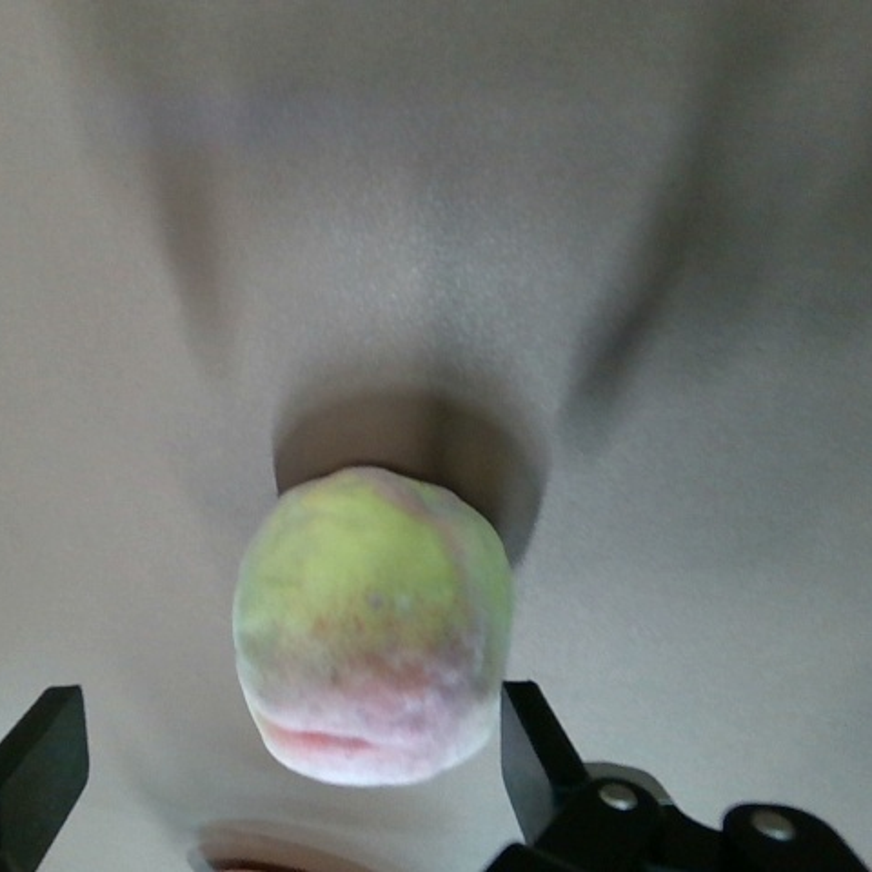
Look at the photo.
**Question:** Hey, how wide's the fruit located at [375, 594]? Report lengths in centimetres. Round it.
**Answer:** 6 centimetres

